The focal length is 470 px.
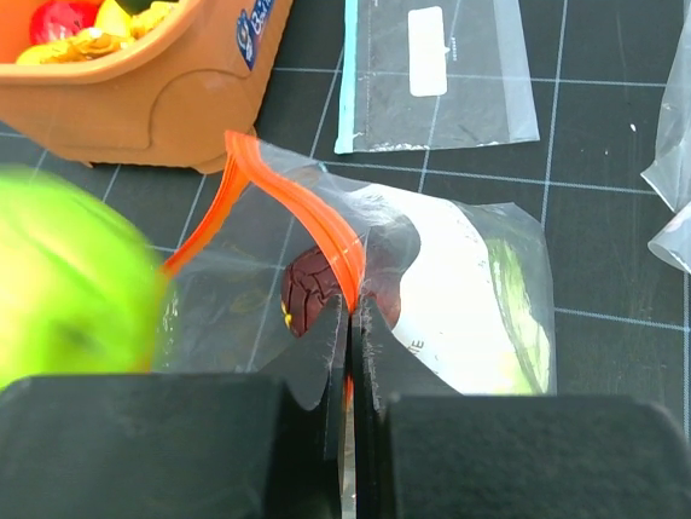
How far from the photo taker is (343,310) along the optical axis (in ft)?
0.425

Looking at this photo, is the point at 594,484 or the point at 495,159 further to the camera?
the point at 495,159

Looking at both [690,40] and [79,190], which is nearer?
[690,40]

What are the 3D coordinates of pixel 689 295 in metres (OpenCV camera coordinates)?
(0.251, 0.026, 0.334)

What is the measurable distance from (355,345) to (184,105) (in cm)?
32.0

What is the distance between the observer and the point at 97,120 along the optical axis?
372mm

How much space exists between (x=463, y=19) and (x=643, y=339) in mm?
342

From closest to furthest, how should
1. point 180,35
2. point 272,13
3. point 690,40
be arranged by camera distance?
point 180,35 → point 690,40 → point 272,13

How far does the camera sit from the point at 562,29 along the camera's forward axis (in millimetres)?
440

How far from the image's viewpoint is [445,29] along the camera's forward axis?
18.45 inches

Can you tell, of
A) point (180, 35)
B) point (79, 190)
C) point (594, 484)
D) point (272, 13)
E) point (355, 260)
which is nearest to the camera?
point (594, 484)

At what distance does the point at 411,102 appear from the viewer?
1.460ft

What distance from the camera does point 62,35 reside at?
17.86 inches

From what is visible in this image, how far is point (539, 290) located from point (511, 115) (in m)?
0.167

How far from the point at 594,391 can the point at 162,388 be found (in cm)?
35.6

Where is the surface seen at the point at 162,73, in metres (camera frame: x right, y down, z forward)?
(-0.129, -0.131, 0.333)

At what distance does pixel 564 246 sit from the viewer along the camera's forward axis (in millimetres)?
367

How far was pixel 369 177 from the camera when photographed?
42.8cm

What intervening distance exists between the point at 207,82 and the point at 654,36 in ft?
1.303

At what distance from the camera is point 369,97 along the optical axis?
1.497 feet

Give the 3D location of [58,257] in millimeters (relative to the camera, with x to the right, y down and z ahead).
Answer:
(-76, -1, 127)

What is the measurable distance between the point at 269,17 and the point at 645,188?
1.193ft

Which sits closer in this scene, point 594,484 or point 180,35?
point 594,484
